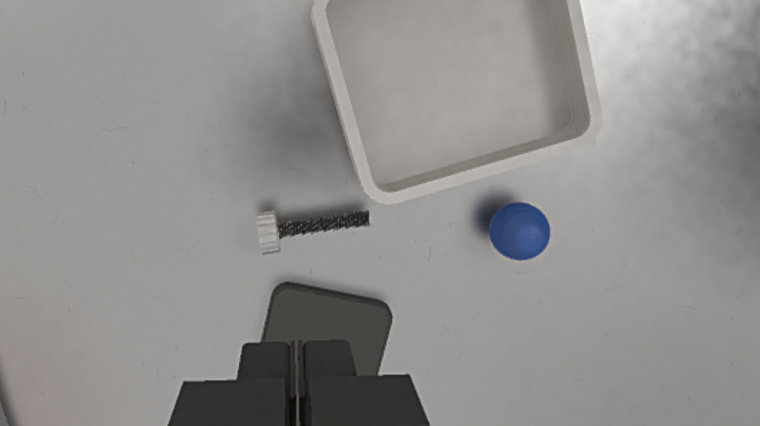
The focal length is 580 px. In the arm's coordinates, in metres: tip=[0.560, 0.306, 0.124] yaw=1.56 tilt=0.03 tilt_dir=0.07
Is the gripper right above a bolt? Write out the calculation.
Bolt: pixel (291, 228)
Where the gripper would land: (292, 215)
Error right in the image ≈ -0.001 m
Error up in the image ≈ -0.003 m
Image right, in the arm's axes = (cos(yaw), sin(yaw)) = (cos(1.56), sin(1.56)) = (0.011, 1.000)
Image up, in the arm's axes = (-sin(yaw), cos(yaw)) = (-1.000, 0.011)
Move = error right * image right + error up * image up = -0.001 * (0.011, 1.000) + (-0.003) * (-1.000, 0.011) = (0.003, -0.001) m
Goal = tip + move = (0.560, 0.306) + (0.003, -0.001) = (0.563, 0.305) m
Distance to move = sqrt(0.003^2 + (-0.001)^2) = 0.003 m
Lined up (within 0.02 m)? 0.003 < 0.02, so yes
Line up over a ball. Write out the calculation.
Ball: pixel (520, 230)
Where the gripper would land: (292, 215)
Error right in the image ≈ 0.122 m
Error up in the image ≈ -0.004 m
Image right, in the arm's axes = (cos(yaw), sin(yaw)) = (cos(1.56), sin(1.56)) = (0.011, 1.000)
Image up, in the arm's axes = (-sin(yaw), cos(yaw)) = (-1.000, 0.011)
Move = error right * image right + error up * image up = 0.122 * (0.011, 1.000) + (-0.004) * (-1.000, 0.011) = (0.005, 0.122) m
Goal = tip + move = (0.560, 0.306) + (0.005, 0.122) = (0.565, 0.428) m
Distance to move = sqrt(0.005^2 + 0.122^2) = 0.122 m
Already lined up (within 0.02 m)? 0.122 >= 0.02, so no
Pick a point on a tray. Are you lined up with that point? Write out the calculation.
Tray: pixel (460, 62)
Where the gripper would land: (292, 215)
Error right in the image ≈ 0.095 m
Error up in the image ≈ 0.086 m
Image right, in the arm's axes = (cos(yaw), sin(yaw)) = (cos(1.56), sin(1.56)) = (0.011, 1.000)
Image up, in the arm's axes = (-sin(yaw), cos(yaw)) = (-1.000, 0.011)
Move = error right * image right + error up * image up = 0.095 * (0.011, 1.000) + 0.086 * (-1.000, 0.011) = (-0.085, 0.096) m
Goal = tip + move = (0.560, 0.306) + (-0.085, 0.096) = (0.475, 0.402) m
Distance to move = sqrt((-0.085)^2 + 0.096^2) = 0.128 m
Lined up (within 0.02 m)? 0.128 >= 0.02, so no
